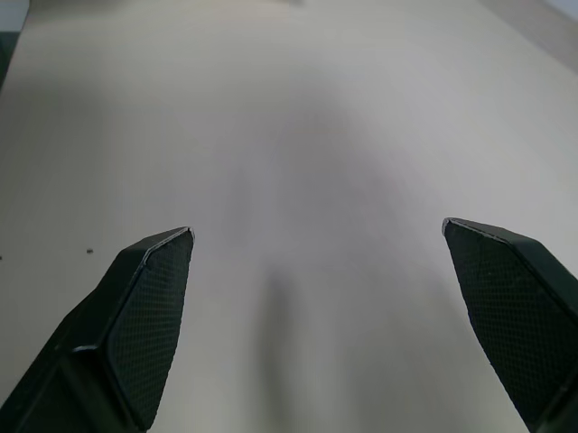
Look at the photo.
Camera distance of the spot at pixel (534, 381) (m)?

0.07 m

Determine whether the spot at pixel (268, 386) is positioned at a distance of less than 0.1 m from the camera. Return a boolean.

False

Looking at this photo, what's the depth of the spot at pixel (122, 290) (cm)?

6 cm

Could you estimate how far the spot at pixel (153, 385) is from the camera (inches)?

3 in

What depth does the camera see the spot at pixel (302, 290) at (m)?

0.16 m

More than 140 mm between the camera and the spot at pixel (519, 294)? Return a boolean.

False

